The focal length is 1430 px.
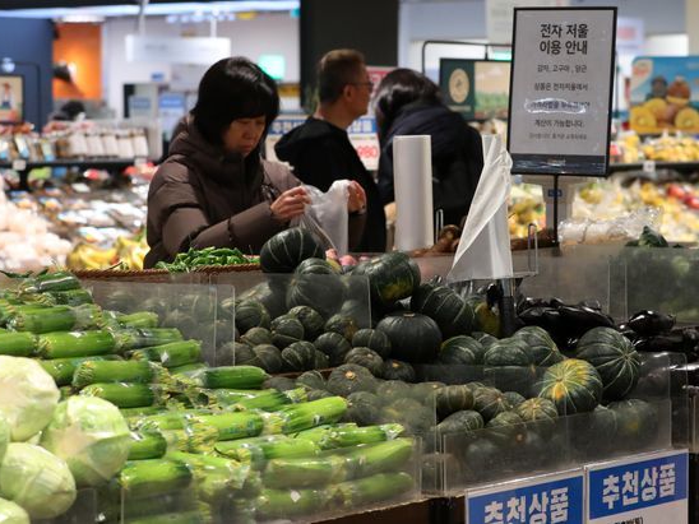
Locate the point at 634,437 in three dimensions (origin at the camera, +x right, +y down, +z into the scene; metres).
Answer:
(0.60, 0.37, 3.03)

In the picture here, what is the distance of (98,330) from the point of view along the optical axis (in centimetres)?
279

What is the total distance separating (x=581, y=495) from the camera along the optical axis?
2.84 meters

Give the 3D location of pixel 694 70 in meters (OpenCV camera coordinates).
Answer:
(2.39, -1.33, 9.92)

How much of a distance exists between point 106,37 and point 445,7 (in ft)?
20.8

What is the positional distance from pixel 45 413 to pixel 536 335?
141 centimetres

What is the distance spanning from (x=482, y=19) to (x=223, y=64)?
21.6m

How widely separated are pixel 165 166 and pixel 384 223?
1559 mm

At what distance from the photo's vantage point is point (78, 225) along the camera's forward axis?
888 centimetres

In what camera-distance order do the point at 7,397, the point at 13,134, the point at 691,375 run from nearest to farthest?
1. the point at 7,397
2. the point at 691,375
3. the point at 13,134

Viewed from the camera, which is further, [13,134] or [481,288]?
[13,134]

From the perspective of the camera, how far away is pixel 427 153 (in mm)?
4431

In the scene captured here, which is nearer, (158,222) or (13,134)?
(158,222)

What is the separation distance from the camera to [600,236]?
454 centimetres

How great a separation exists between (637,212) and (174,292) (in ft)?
7.52

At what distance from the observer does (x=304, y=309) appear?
10.6 ft

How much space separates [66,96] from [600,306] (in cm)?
2349

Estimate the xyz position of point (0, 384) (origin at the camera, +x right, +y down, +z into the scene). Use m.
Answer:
(-0.50, 0.18, 2.07)

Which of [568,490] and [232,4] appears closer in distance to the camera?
[568,490]

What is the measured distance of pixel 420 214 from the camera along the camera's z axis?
438cm

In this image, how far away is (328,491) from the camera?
2413 millimetres

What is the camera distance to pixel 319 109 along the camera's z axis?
6.03 m

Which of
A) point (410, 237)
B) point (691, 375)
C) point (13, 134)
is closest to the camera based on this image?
point (691, 375)
